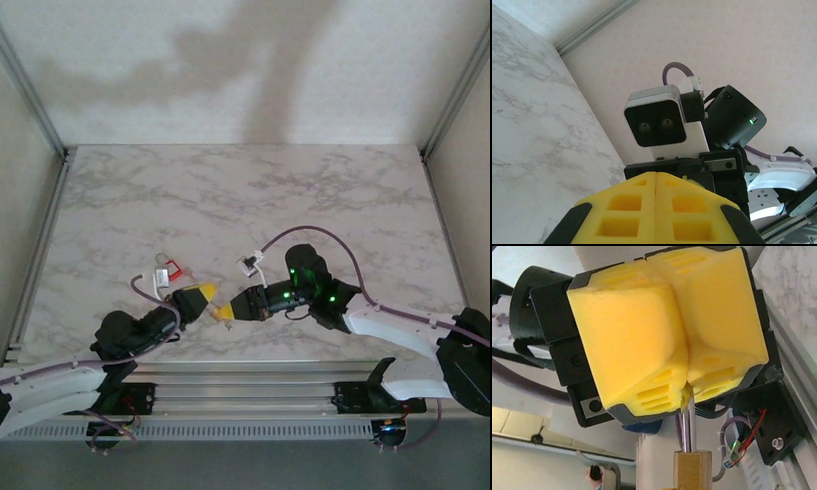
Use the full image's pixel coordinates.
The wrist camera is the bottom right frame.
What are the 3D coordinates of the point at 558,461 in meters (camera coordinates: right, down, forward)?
(-0.889, 0.879, 2.981)

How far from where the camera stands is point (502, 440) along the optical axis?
2954 mm

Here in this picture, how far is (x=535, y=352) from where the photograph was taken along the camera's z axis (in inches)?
8.94

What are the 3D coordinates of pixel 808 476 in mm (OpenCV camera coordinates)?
(154, 109, 294)

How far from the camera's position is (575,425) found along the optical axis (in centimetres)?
201.7

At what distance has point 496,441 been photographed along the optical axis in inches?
115.95

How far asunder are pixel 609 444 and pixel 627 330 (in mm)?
2183

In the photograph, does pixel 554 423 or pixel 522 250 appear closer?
pixel 522 250

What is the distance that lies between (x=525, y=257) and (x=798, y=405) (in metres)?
0.535

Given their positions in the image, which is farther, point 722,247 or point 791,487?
point 791,487

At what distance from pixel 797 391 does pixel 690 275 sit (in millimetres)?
325

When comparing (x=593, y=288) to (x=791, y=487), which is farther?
(x=791, y=487)

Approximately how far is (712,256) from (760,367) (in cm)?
3.4

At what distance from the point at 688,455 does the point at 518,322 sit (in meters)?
0.169

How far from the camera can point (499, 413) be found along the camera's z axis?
3.110 metres

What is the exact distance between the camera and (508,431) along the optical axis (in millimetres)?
3034

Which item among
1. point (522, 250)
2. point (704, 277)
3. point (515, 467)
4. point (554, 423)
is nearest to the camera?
point (704, 277)

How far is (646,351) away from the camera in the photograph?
6.9cm

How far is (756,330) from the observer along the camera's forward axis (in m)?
0.079

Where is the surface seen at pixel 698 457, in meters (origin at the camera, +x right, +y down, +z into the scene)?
(0.012, 0.025, 0.086)

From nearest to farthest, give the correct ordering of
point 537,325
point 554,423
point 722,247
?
point 722,247 < point 537,325 < point 554,423

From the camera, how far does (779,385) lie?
1.194 ft
